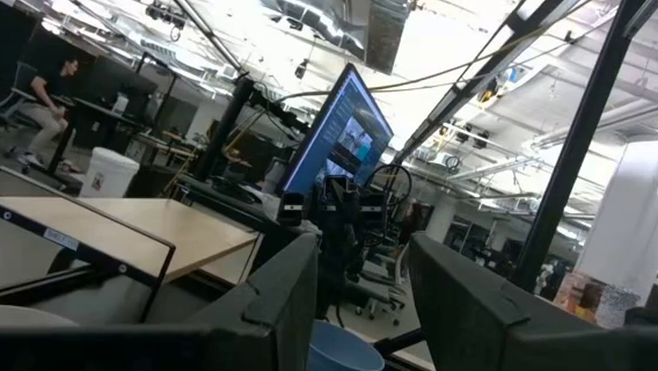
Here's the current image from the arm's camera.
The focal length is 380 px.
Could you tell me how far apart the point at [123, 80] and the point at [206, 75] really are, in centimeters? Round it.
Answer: Roughly 94 cm
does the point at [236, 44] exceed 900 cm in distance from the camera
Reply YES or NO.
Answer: NO
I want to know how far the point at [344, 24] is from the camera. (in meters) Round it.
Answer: Roughly 3.67 m
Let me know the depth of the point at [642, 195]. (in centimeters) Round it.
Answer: Roughly 326 cm
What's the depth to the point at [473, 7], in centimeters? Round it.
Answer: Roughly 298 cm
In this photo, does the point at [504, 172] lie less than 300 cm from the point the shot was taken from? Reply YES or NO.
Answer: NO
